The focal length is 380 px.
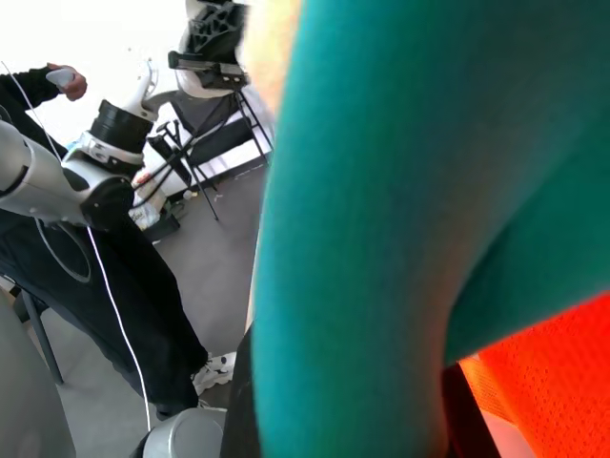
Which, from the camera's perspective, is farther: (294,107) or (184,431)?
(184,431)

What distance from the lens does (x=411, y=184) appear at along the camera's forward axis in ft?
0.175

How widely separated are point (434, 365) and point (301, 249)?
0.030m

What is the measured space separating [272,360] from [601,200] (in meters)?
0.055

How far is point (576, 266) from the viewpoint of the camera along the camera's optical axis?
0.200 feet

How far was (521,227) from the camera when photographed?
0.061 metres

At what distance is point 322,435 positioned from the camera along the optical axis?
0.053 metres

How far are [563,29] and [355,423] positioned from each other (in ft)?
0.210

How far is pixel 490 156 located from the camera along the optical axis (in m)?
0.057

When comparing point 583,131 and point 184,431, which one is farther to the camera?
point 184,431

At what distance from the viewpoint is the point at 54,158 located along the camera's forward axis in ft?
1.161

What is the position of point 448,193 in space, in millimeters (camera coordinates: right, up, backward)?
(22, 5, -56)

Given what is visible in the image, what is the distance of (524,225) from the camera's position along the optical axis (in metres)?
0.061

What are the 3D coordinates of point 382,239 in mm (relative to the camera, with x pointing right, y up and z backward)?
(12, -1, -53)

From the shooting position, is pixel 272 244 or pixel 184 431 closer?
pixel 272 244

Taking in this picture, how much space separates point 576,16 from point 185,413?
0.414 metres

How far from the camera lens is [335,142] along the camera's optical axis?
5.3cm

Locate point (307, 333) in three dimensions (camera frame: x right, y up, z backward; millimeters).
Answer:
(1, -15, -53)

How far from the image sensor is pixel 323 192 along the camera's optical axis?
0.170ft
